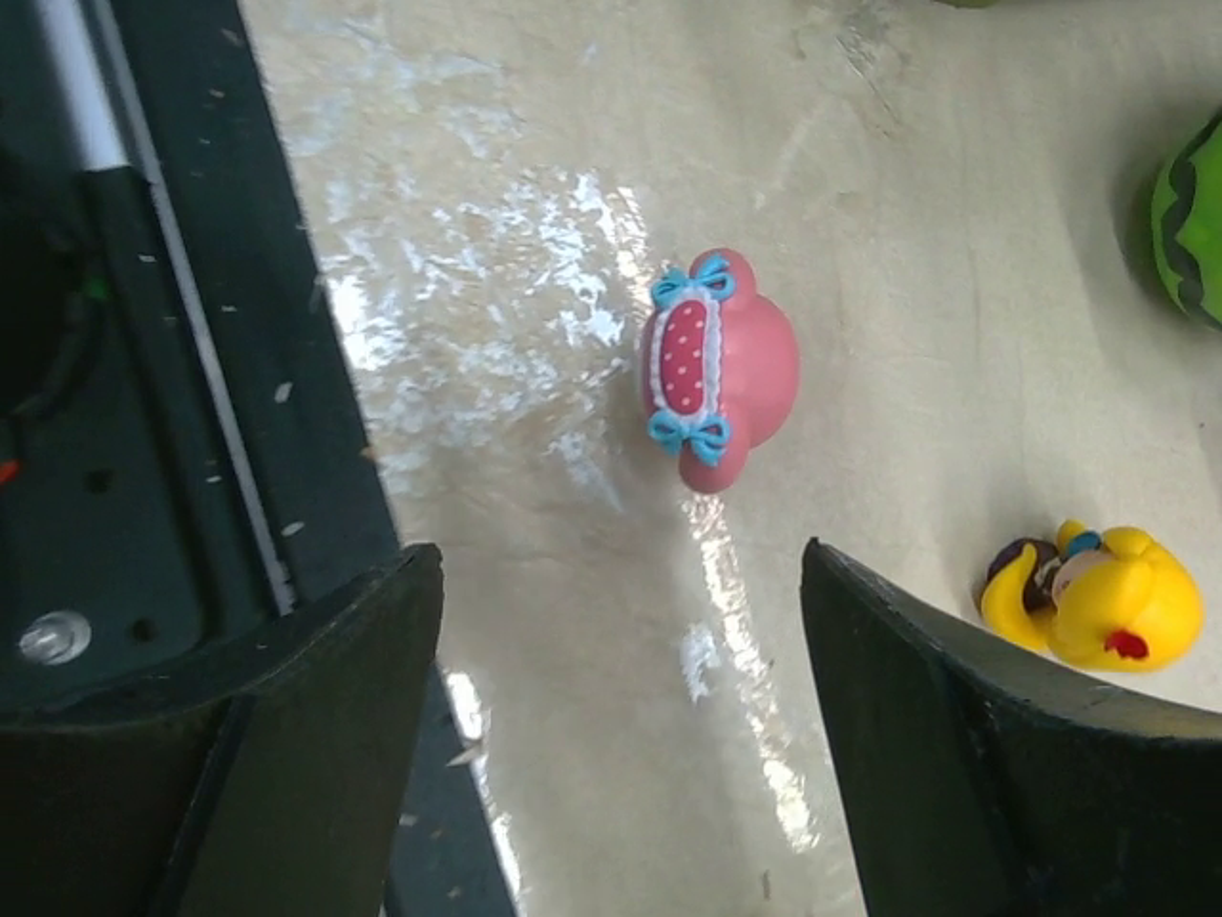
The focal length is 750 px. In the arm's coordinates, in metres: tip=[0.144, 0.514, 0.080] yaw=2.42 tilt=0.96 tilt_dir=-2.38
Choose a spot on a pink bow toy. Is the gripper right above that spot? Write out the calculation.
Pink bow toy: at (718, 369)
Where the gripper would land: (592, 551)
Offset right in the image ≈ 0.023 m
Offset up in the image ≈ 0.040 m
Image right, in the arm's axes = (cos(yaw), sin(yaw)) = (cos(2.42), sin(2.42)) = (-0.751, 0.661)
Image up, in the arm's axes = (-sin(yaw), cos(yaw)) = (-0.661, -0.751)
Move = offset right · image right + offset up · image up = 0.023 · (-0.751, 0.661) + 0.040 · (-0.661, -0.751) = (-0.044, -0.015) m
Goal = tip + move = (0.144, 0.514) + (-0.044, -0.015) = (0.100, 0.499) m
Distance to move = √((-0.044)² + (-0.015)²) = 0.046 m
Lined up (within 0.02 m)? 0.046 ≥ 0.02, so no
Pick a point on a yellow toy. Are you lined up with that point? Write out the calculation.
Yellow toy: at (1100, 598)
Where the gripper would land: (592, 551)
Offset right in the image ≈ 0.118 m
Offset up in the image ≈ -0.010 m
Image right, in the arm's axes = (cos(yaw), sin(yaw)) = (cos(2.42), sin(2.42)) = (-0.751, 0.661)
Image up, in the arm's axes = (-sin(yaw), cos(yaw)) = (-0.661, -0.751)
Move = offset right · image right + offset up · image up = 0.118 · (-0.751, 0.661) + (-0.010) · (-0.661, -0.751) = (-0.082, 0.086) m
Goal = tip + move = (0.144, 0.514) + (-0.082, 0.086) = (0.062, 0.600) m
Distance to move = √((-0.082)² + 0.086²) = 0.119 m
Lined up (within 0.02 m)? 0.119 ≥ 0.02, so no
